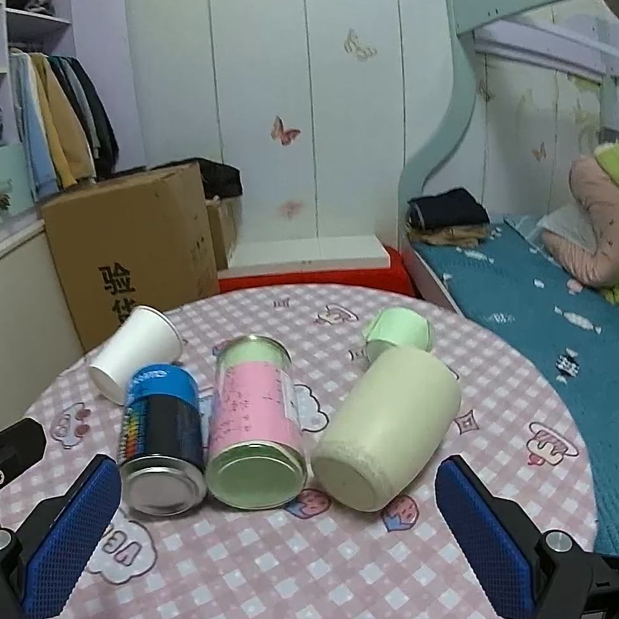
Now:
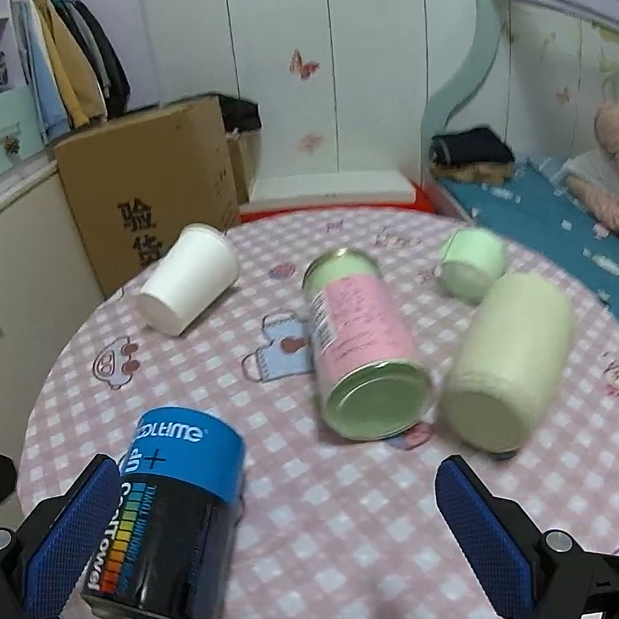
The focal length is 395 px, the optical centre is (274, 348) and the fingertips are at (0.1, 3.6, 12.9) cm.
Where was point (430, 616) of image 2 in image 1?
out of view
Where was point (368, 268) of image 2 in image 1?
[273, 353]
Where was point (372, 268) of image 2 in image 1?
[279, 353]
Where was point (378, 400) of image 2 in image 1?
[250, 476]
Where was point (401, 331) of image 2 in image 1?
[276, 414]
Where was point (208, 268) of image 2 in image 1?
[150, 346]
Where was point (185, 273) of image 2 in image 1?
[129, 351]
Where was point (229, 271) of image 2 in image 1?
[172, 348]
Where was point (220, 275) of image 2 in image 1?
[161, 352]
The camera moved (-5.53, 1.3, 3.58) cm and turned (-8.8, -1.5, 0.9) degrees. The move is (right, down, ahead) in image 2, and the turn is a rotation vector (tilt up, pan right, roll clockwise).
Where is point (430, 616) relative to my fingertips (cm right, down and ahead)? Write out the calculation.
Match in image 1: out of view, so can't triangulate
Estimated depth: about 15.5 cm
Right of the camera: about 8.0 cm
Down from the camera: about 13.7 cm
From the fingertips = (right, down, depth) - fingertips = (8.0, 13.7, 15.5) - (0.1, 3.6, 12.9) = (7.9, 10.1, 2.6) cm
Would closing now pinch that exact spot? no
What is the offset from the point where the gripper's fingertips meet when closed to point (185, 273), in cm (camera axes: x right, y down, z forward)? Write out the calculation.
Match in image 1: (129, 351)
Lens distortion: too large to triangulate
Estimated depth: about 33.6 cm
Right of the camera: about -7.8 cm
Down from the camera: about -6.6 cm
From the fingertips = (right, down, depth) - fingertips = (-7.8, -6.6, 33.6) - (0.1, 3.6, 12.9) = (-7.9, -10.2, 20.7) cm
Would closing now pinch that exact spot? no
